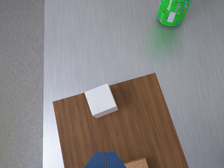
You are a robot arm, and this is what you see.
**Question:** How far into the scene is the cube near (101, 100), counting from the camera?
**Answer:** Depth: 29.4 centimetres.

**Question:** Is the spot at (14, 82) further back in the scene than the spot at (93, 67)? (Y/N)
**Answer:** Y

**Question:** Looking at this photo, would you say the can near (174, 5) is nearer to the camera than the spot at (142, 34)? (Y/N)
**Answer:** Y

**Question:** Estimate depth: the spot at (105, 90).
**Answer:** I'd say 29.8 centimetres.

